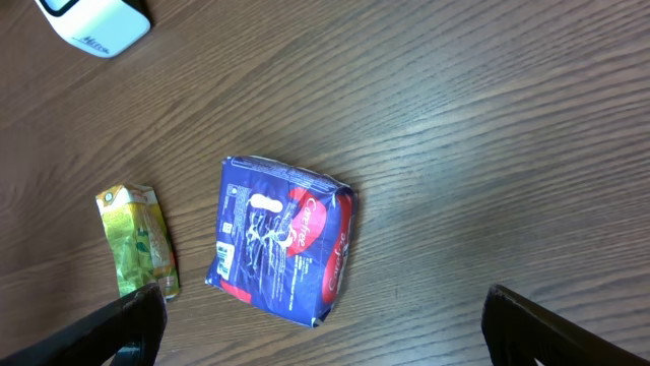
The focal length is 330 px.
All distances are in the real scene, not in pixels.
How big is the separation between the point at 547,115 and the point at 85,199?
538 mm

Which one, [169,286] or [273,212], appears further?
[169,286]

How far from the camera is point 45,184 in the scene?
1.541 ft

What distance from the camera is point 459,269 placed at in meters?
0.287

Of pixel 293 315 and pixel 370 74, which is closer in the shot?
pixel 293 315

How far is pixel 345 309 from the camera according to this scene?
32.3 cm

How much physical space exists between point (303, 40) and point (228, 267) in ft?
0.758

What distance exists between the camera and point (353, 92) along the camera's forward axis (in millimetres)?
314

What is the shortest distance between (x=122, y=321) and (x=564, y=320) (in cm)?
9.9

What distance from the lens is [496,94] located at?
274 mm

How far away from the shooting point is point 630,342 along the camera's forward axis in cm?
24.8

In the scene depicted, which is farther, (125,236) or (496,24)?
(125,236)

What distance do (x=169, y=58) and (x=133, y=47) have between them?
60 millimetres

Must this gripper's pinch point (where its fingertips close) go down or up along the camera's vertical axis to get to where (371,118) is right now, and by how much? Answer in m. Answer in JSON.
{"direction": "up", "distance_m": 0.094}

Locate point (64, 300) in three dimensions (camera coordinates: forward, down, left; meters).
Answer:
(0.463, 0.168, 0.366)

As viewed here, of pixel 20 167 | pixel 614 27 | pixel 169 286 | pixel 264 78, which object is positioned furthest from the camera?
pixel 20 167

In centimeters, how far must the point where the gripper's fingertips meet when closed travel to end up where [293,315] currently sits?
20.1

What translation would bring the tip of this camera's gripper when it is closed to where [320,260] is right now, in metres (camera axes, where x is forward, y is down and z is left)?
(0.173, 0.029, 0.001)

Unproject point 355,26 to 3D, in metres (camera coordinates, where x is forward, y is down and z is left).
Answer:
(0.311, -0.147, -0.032)

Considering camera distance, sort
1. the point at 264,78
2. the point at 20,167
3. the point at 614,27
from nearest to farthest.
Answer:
1. the point at 614,27
2. the point at 264,78
3. the point at 20,167

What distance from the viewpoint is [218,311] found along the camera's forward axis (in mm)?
374

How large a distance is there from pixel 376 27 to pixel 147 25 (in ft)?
0.890

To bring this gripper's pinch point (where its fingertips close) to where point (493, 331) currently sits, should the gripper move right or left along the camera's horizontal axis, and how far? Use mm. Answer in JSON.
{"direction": "right", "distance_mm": 47}

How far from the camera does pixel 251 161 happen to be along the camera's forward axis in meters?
0.300

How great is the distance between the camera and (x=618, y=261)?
0.818ft

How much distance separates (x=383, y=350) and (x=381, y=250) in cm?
9.5

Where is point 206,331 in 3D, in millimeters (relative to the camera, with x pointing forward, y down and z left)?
(381, 175, 134)
